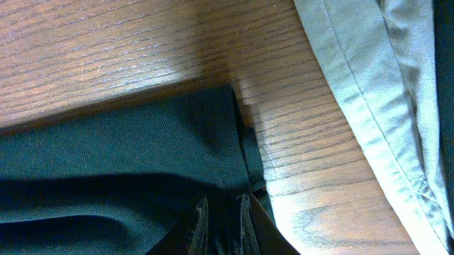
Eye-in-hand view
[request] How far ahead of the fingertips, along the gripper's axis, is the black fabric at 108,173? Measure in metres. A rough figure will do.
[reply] Something like 0.04 metres.
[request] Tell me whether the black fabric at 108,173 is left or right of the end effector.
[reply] Should be left.
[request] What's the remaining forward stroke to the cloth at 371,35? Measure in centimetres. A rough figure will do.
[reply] About 5 centimetres along the axis.
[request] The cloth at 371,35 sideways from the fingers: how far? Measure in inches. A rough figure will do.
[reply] I'd say 3 inches to the right.
